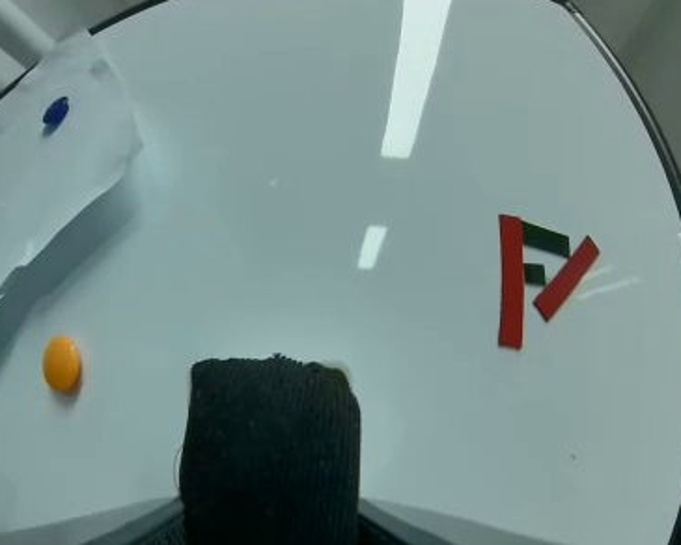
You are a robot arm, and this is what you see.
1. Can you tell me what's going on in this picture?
A glossy white surface holds a few red and dark green strips, an orange magnet-like piece and a sheet of paper under a blue one, with a dark ribbed object at the bottom edge.
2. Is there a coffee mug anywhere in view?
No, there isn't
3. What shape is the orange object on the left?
Round, like a button
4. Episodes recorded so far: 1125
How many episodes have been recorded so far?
1125 episodes
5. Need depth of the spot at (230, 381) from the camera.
0.073 meters
